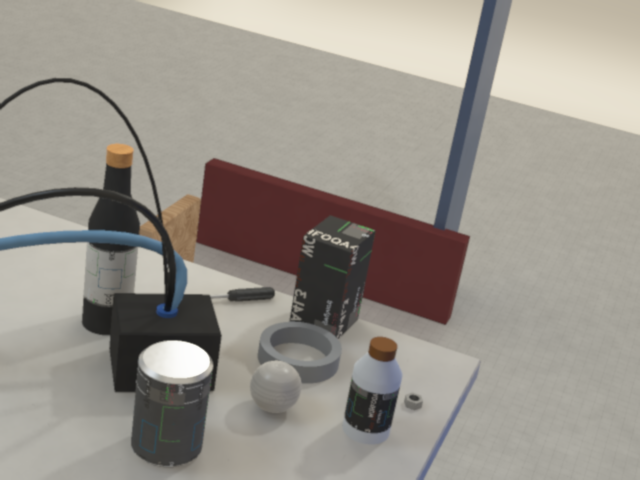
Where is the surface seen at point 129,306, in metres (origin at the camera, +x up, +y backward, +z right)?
(-0.075, -1.213, -0.215)

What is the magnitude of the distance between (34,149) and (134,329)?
310.5cm

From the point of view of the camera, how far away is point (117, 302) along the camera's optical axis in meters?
1.217

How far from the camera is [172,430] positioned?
42.15 inches

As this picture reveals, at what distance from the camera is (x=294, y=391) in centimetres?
118.4

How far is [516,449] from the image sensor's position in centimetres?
285.1

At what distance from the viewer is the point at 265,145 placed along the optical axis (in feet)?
14.827

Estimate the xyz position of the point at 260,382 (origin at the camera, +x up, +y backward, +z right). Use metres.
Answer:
(-0.156, -1.180, -0.065)

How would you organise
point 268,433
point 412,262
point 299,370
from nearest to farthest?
1. point 268,433
2. point 299,370
3. point 412,262

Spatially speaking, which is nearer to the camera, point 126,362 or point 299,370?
point 126,362

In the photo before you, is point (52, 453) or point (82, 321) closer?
point (52, 453)

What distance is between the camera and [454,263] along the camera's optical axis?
3294 mm

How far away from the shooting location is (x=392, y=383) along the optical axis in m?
1.153

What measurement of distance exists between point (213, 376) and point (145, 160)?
256 mm

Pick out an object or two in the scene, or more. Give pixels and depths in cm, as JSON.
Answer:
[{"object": "box", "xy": [332, 275], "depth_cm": 132.2}, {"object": "bottle", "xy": [373, 393], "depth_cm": 115.4}]

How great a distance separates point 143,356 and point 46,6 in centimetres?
514.3

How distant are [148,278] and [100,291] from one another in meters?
0.169

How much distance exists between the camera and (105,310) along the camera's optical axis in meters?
1.280
